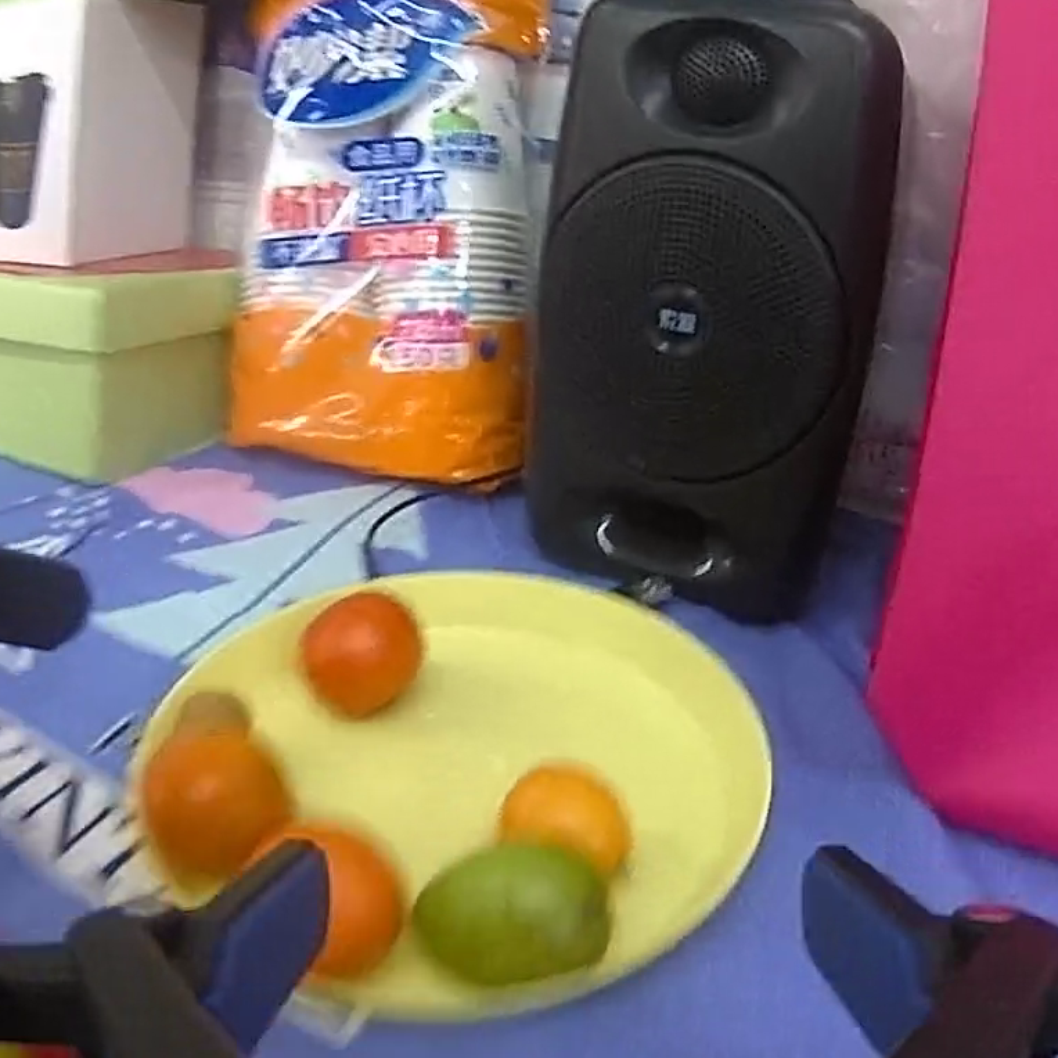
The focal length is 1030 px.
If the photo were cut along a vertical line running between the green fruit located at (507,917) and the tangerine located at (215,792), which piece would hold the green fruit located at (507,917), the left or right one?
right
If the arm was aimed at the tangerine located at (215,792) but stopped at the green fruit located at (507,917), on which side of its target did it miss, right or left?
right
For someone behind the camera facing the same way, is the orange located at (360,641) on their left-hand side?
yes
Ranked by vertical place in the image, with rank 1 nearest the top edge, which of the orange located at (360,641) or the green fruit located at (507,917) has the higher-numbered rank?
the green fruit
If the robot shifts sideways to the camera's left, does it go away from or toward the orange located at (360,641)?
toward
